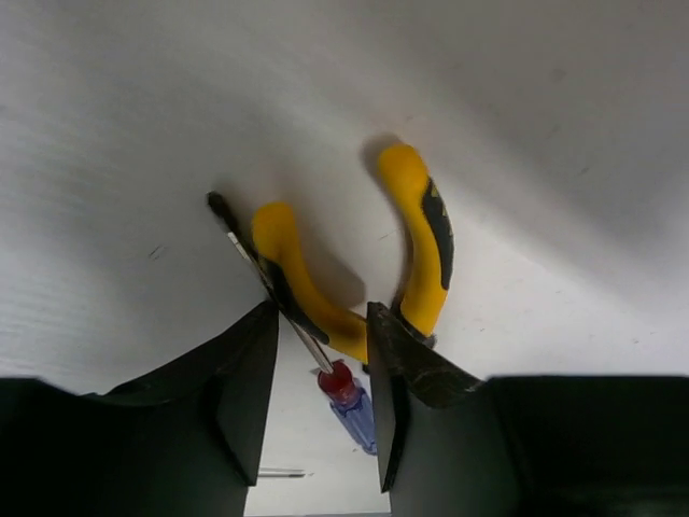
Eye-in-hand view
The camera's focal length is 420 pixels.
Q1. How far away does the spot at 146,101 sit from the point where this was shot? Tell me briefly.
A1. Close to 4 in.

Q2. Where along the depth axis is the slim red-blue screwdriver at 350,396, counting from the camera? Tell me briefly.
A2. Its depth is about 7 in.

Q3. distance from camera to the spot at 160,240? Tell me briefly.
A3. About 5 in from the camera.

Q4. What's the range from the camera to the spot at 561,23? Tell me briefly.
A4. The camera is 4 in from the spot at 561,23.

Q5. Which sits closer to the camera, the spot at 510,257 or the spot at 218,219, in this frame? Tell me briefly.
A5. The spot at 218,219, it seems.

